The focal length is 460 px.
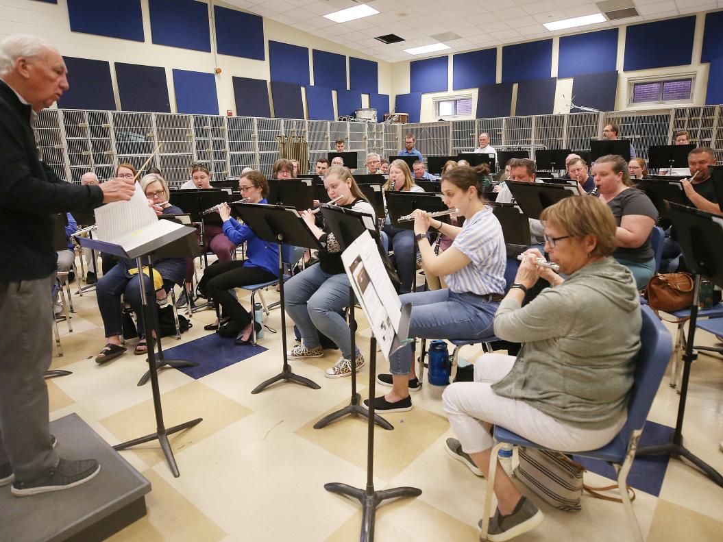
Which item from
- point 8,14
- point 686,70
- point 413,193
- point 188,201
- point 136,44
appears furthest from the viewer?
point 686,70

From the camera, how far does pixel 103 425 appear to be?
272 centimetres

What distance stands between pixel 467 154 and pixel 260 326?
18.4 feet

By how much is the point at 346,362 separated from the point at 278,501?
133cm

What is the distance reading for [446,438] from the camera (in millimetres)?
2579

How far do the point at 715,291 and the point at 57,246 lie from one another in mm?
5232

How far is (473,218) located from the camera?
248 cm

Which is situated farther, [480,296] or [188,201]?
[188,201]

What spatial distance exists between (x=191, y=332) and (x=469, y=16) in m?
9.44

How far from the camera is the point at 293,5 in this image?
31.1 ft

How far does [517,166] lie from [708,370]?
2.53 meters

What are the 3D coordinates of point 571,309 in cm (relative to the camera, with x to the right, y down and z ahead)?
(68, 13, 154)

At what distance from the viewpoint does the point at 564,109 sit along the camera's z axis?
38.5ft

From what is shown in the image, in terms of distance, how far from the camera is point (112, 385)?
3211 mm

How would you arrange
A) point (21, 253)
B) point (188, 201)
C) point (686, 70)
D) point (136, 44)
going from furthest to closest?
point (686, 70) → point (136, 44) → point (188, 201) → point (21, 253)

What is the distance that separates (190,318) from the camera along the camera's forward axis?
457 cm

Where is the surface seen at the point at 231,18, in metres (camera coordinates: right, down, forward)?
(-2.77, -5.36, 9.61)

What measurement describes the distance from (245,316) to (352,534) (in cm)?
233

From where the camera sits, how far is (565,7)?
959 cm

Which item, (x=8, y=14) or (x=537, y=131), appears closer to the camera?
(x=8, y=14)

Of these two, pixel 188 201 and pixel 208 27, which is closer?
pixel 188 201

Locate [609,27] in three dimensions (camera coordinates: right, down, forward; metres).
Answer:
(5.75, -5.66, 11.01)

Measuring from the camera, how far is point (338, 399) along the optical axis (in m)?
3.01
